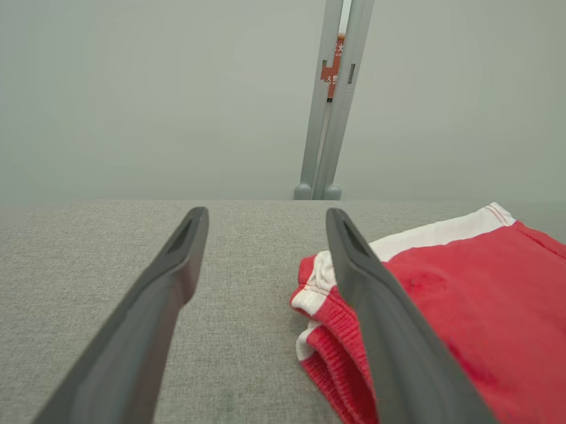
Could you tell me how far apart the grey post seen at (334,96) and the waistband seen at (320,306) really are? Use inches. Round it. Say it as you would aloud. Twenty inches.
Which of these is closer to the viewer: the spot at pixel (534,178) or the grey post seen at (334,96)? The grey post seen at (334,96).
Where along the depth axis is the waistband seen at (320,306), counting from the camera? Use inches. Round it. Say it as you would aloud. Seven inches.
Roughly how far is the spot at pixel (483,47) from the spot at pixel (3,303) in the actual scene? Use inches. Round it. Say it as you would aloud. Thirty-one inches.
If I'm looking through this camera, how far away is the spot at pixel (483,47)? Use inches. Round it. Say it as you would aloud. Twenty-two inches.
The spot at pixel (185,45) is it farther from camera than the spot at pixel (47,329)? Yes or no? Yes.
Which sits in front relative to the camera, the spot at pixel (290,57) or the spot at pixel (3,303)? The spot at pixel (3,303).
